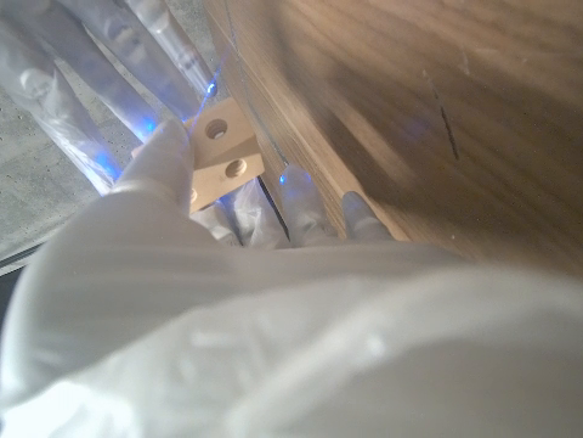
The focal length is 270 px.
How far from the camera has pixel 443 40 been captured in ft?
0.360

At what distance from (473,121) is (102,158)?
0.588ft

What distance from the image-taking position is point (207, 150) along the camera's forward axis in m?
0.121

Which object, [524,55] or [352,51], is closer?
[524,55]

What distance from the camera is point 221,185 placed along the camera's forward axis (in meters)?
0.126

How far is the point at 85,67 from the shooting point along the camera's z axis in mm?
153

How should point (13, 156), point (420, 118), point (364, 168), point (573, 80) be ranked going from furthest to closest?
point (13, 156) → point (364, 168) → point (420, 118) → point (573, 80)

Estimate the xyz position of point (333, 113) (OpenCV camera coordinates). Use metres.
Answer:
(0.031, -0.073, 0.213)

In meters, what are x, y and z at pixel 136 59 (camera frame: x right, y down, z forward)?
(-0.099, -0.093, 0.164)

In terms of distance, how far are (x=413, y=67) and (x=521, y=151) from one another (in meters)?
0.054

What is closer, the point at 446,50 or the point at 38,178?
the point at 446,50

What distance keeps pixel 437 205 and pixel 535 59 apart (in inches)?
2.77

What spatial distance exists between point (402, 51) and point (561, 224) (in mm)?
86

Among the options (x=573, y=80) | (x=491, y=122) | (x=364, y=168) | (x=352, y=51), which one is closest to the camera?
(x=573, y=80)

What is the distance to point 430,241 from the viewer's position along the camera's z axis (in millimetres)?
164

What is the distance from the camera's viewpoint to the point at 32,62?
12.7 centimetres

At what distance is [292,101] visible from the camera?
28.7 centimetres

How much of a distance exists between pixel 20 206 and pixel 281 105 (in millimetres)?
760

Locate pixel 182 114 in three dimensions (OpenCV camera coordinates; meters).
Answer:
(-0.082, -0.071, 0.196)

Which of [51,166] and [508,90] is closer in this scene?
[508,90]

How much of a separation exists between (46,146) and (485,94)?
2.615ft

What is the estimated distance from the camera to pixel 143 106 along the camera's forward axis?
0.181 meters

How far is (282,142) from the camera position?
0.387 m
